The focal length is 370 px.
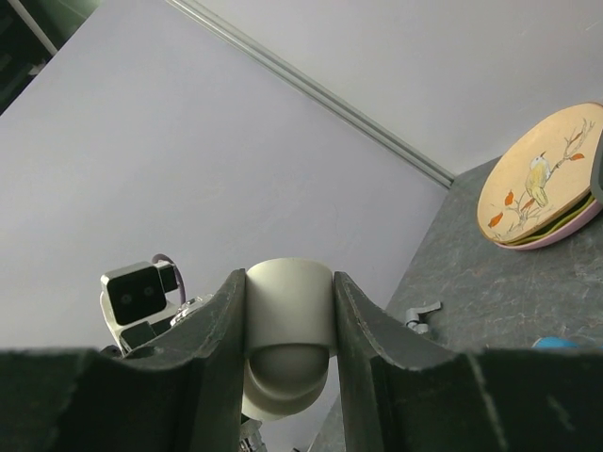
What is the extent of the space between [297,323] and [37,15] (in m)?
2.43

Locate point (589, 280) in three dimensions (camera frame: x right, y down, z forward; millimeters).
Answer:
(294, 54, 370)

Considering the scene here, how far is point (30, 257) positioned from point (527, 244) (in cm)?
89.0

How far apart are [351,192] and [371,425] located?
0.83m

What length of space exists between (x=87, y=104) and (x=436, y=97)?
2.444 feet

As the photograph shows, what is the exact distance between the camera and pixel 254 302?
0.408ft

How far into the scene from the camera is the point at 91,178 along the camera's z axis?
79.3cm

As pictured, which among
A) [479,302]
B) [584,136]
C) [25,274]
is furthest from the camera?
[25,274]

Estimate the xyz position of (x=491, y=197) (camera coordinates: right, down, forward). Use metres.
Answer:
(0.290, -0.045, 0.555)

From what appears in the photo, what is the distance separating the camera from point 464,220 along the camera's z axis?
69.4 centimetres

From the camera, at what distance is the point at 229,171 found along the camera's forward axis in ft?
2.78

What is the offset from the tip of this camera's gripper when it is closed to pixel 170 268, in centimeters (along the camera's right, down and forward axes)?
(-11.2, 1.6, 17.4)

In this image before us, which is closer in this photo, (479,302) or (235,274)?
(235,274)

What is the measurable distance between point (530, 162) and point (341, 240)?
436 millimetres

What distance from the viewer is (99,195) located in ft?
2.60

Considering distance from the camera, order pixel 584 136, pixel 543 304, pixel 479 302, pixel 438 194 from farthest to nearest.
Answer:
1. pixel 438 194
2. pixel 479 302
3. pixel 584 136
4. pixel 543 304

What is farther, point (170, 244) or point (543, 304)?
point (170, 244)

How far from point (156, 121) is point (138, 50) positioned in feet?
0.58

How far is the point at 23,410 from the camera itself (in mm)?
31

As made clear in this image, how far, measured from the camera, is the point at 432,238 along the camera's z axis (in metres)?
0.78

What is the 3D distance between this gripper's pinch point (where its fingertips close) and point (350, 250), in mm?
732

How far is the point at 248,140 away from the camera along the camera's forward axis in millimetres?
862

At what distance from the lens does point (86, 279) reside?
76.9 centimetres

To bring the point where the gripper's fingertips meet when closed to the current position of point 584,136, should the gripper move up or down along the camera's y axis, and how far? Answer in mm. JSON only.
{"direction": "up", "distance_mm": 133}

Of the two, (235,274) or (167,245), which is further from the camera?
(167,245)

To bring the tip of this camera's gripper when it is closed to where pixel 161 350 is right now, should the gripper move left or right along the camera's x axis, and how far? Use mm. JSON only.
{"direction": "left", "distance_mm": 26}

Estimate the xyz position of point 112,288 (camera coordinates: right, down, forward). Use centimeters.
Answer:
(-14.7, 4.9, 28.7)
